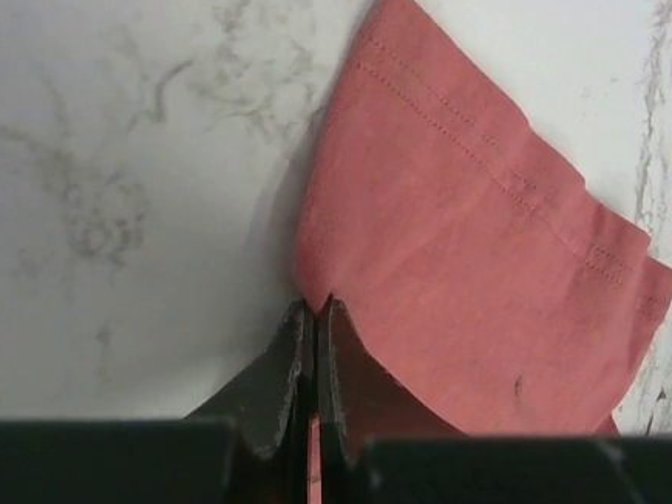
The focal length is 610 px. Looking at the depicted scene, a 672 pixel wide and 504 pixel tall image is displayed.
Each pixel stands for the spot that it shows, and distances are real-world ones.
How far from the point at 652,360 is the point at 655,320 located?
0.032m

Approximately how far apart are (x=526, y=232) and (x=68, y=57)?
14.5cm

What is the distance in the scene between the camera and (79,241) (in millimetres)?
116

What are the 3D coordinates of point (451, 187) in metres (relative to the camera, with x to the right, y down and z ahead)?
(0.033, -0.018, 0.172)

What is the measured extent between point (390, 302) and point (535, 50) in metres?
0.085

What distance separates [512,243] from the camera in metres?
0.195

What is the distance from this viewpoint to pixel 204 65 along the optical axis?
0.121 metres

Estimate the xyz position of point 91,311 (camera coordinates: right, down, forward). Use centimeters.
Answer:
(-5.0, 1.2, 12.2)

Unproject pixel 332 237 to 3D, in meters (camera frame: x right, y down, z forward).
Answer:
(-0.001, -0.004, 0.152)

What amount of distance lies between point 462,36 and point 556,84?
45 millimetres

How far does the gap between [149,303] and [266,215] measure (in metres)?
0.033

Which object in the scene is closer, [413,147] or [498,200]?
[413,147]

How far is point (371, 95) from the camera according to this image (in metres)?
0.147

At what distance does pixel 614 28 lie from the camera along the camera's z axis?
0.195 metres

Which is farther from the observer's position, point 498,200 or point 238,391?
point 498,200

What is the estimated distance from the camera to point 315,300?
15.2cm

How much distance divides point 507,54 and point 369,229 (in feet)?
0.214

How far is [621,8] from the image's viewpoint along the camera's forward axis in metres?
0.195

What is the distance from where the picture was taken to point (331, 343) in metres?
0.110

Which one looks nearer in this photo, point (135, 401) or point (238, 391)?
point (238, 391)

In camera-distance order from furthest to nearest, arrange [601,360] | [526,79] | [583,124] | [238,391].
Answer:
[601,360], [583,124], [526,79], [238,391]

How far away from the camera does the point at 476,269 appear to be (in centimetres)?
18.8

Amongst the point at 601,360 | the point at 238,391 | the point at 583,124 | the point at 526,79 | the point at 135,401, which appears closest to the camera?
the point at 238,391
